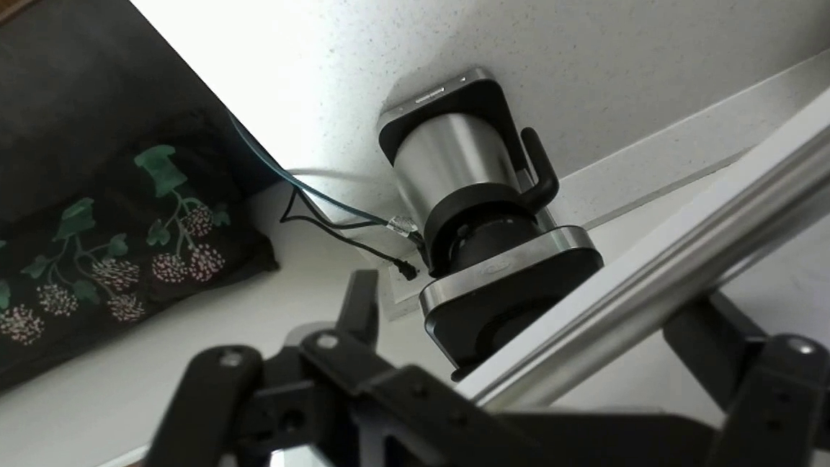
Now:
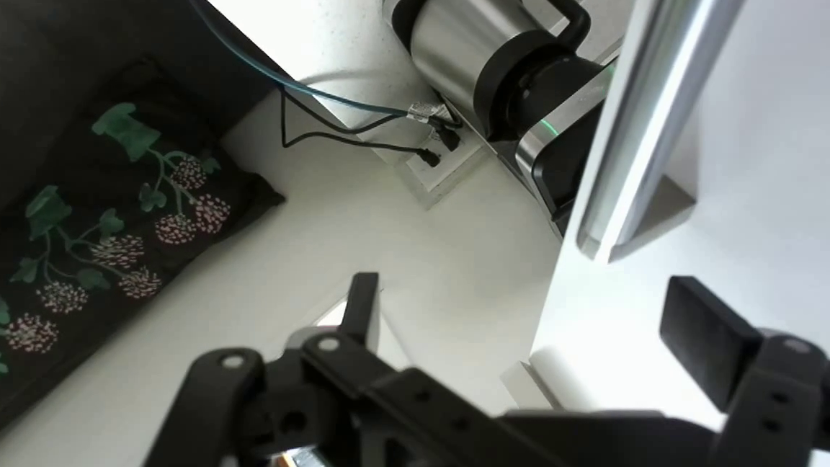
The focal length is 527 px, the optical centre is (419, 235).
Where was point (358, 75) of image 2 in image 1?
[347, 177]
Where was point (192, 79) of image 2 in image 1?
[237, 139]
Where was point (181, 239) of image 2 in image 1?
[171, 278]
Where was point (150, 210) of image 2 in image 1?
[152, 244]
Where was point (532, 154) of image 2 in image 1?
[429, 305]
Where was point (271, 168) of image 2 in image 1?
[275, 236]
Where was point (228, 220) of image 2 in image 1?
[219, 273]
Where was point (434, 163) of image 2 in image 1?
[409, 277]
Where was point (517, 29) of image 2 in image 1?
[486, 176]
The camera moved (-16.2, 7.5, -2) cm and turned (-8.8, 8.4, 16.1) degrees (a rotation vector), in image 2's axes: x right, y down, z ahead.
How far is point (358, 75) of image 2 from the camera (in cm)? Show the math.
Match in image 1: (347, 177)
Lens distortion: small
Corrected for the turn = (347, 177) rotated by (8.8, -8.4, -16.1) degrees = (238, 126)
Parallax in x = 238 - 358 = -120 px
Pixels from centre = 238 - 419 = -181 px
Depth = (focal length * move right - pixels from centre * move ahead) / parallax = (527 * (-16.2) - (-181) * (-2)) / (-120) = (-8537.4 - 362) / (-120) = -8899.4 / (-120) = 74.2 cm
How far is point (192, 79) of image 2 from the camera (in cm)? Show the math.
Match in image 1: (237, 139)
Lens distortion: small
Corrected for the turn = (237, 139) rotated by (8.8, -8.4, -16.1) degrees = (104, 116)
Parallax in x = 104 - 192 = -88 px
Pixels from centre = 104 - 419 = -315 px
Depth = (focal length * move right - pixels from centre * move ahead) / parallax = (527 * (-16.2) - (-315) * (-2)) / (-88) = (-8537.4 - 630) / (-88) = -9167.4 / (-88) = 104.2 cm
